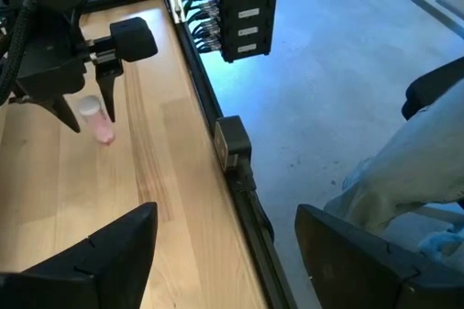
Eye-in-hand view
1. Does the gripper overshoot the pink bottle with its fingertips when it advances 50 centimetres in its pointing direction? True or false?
True.
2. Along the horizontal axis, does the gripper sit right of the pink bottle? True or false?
True.
